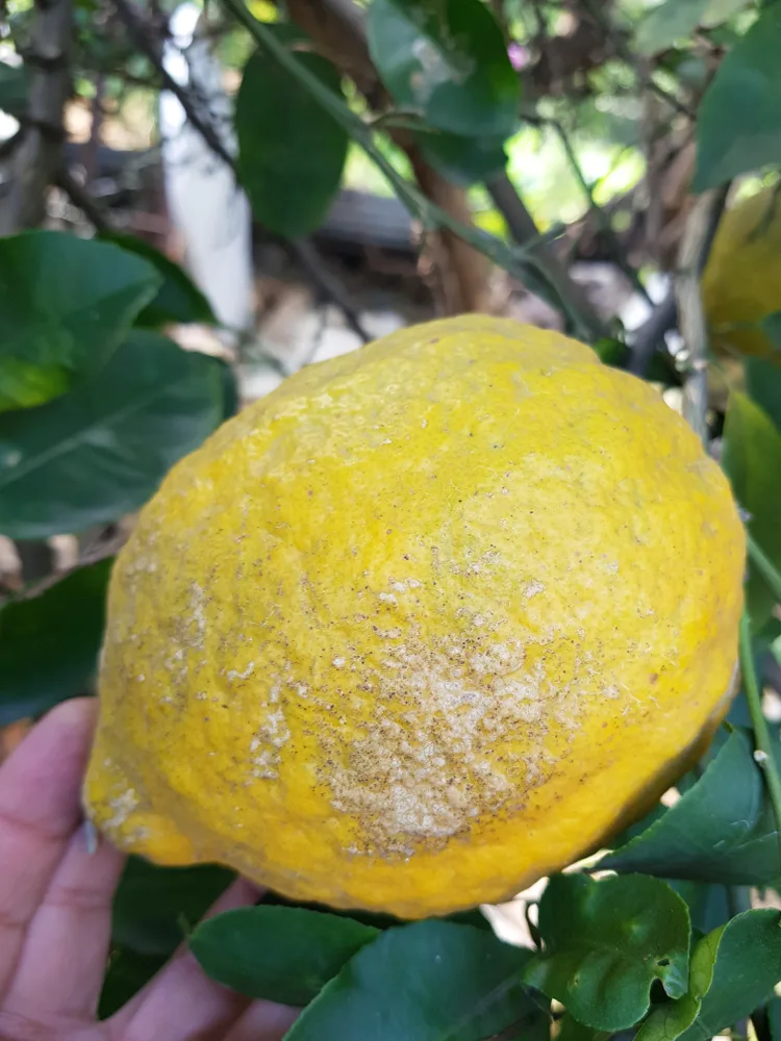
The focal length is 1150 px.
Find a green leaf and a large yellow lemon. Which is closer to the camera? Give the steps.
Green leaf: at (287, 144), depth: about 38.0 cm
Large yellow lemon: at (420, 624), depth: about 23.0 cm
Depths: 23.0 < 38.0
Closer to the camera: large yellow lemon
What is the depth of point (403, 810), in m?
0.237
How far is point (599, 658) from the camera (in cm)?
23.2
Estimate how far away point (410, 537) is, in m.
0.233
